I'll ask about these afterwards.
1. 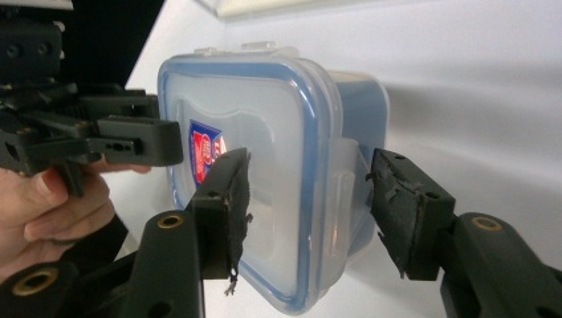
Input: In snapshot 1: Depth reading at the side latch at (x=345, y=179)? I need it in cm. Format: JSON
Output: {"answer_cm": 8.8}
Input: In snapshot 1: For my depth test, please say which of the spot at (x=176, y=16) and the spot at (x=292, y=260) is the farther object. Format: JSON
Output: {"answer": "spot at (x=176, y=16)"}
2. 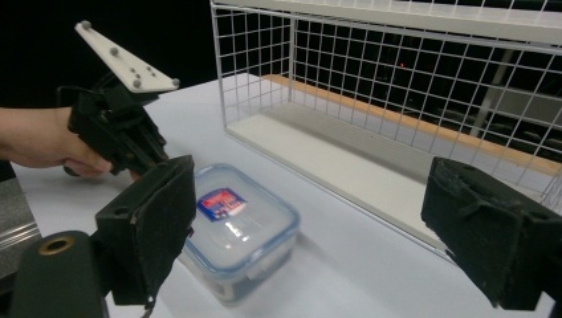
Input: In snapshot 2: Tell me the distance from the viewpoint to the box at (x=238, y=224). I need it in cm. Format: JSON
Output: {"answer_cm": 23.2}
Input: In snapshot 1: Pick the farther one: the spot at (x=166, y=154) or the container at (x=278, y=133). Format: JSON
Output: {"answer": "spot at (x=166, y=154)"}
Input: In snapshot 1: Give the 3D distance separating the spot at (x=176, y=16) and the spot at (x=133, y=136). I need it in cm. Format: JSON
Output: {"answer_cm": 37.3}
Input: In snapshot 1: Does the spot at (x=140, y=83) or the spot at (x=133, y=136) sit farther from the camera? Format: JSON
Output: {"answer": "spot at (x=140, y=83)"}
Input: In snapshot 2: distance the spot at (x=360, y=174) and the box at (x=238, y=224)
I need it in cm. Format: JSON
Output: {"answer_cm": 18.5}
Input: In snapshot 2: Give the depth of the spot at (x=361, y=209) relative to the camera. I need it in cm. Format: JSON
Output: {"answer_cm": 32.1}
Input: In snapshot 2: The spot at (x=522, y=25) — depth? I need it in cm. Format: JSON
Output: {"answer_cm": 17.7}
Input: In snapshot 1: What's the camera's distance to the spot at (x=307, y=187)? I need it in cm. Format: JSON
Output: {"answer_cm": 8.0}
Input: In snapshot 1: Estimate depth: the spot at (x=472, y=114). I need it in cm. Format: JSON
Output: {"answer_cm": 13.8}
